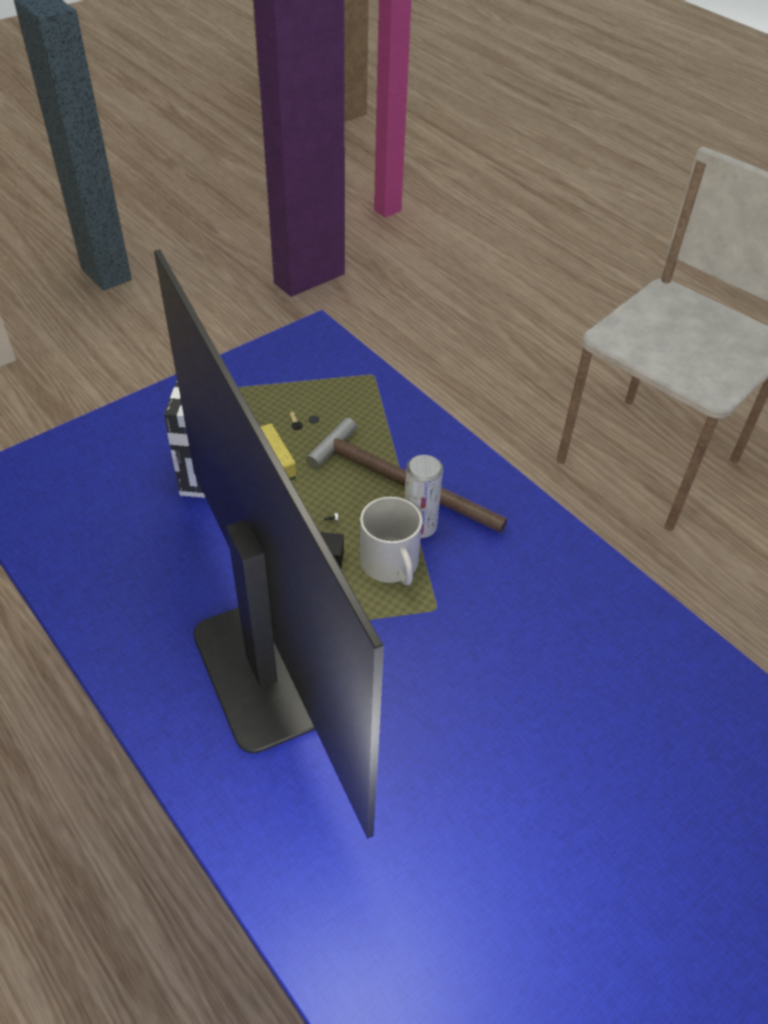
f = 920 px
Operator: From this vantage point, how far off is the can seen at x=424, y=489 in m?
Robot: 1.32
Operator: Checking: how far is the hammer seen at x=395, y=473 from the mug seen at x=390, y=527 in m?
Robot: 0.12
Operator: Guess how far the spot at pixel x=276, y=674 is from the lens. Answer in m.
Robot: 1.20
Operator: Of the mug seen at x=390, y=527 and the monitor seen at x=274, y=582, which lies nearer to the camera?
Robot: monitor
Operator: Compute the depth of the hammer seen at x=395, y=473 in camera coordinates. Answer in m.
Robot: 1.46
